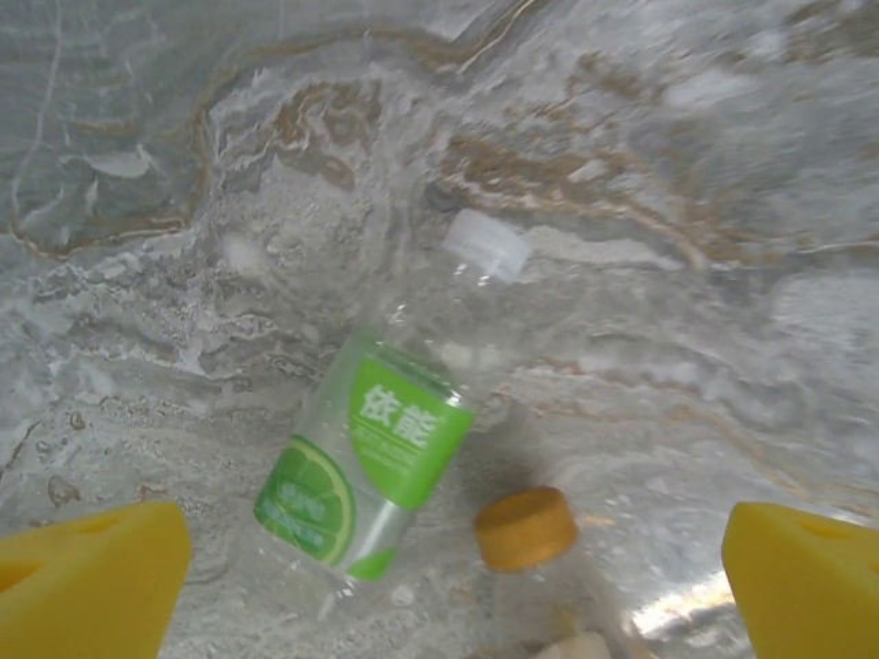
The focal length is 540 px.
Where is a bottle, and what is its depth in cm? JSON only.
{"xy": [382, 426], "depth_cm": 18.6}
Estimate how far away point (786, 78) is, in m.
0.23
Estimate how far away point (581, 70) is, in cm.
23.5
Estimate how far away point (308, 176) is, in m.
0.24
